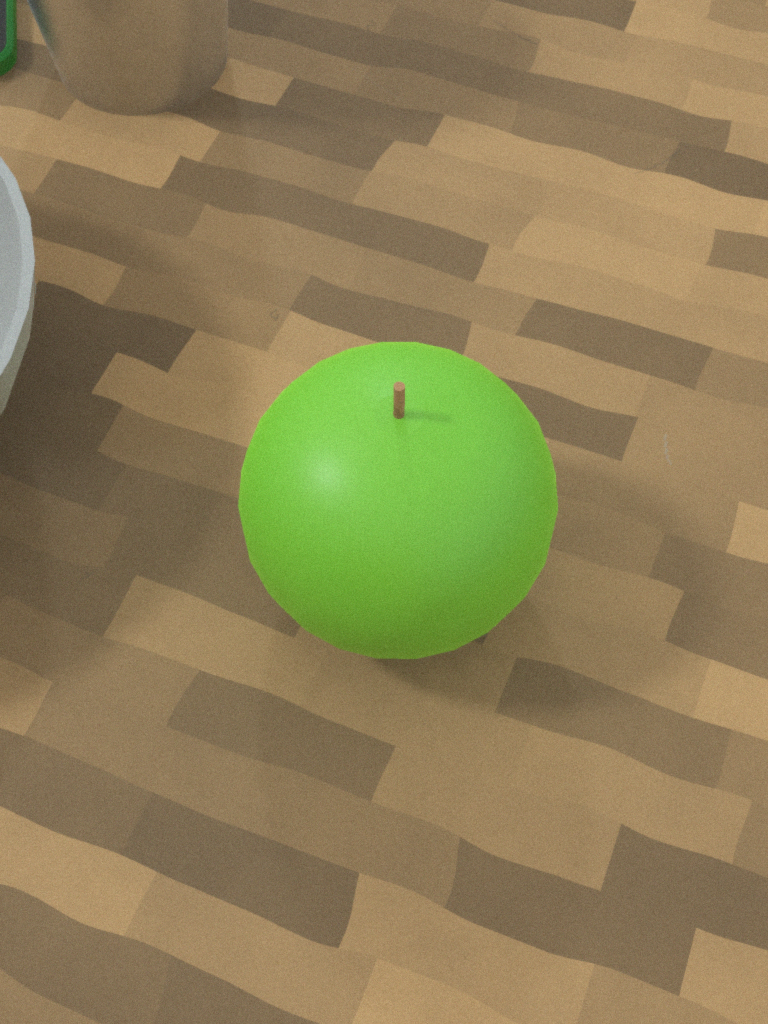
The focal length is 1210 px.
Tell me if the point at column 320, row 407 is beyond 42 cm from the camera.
no
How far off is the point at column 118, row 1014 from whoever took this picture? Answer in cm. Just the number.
26.8
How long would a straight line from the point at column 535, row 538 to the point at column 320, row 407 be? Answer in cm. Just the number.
5.7
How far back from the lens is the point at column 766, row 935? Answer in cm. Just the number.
27.7
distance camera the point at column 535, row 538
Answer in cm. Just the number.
27.5
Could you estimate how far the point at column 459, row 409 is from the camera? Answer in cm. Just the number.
26.8
